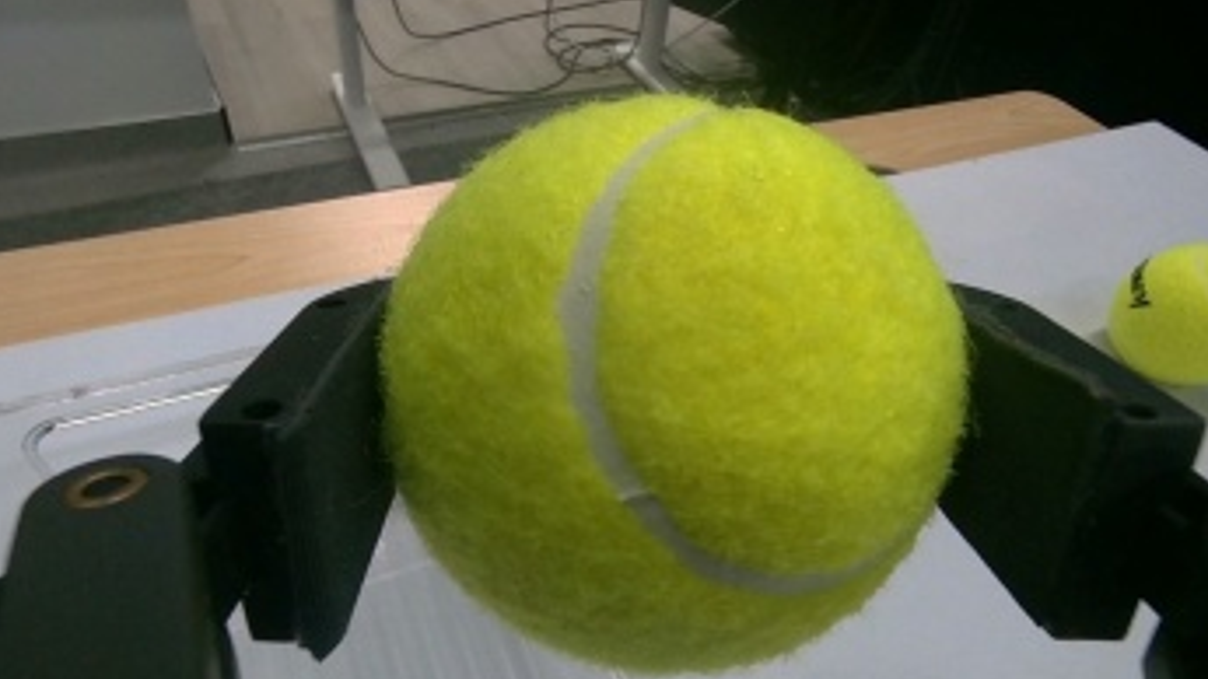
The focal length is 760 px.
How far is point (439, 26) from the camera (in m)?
2.151
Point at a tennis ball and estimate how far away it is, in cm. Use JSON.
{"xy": [1199, 313], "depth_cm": 33.4}
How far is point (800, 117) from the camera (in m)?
1.986
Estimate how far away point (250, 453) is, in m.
0.074
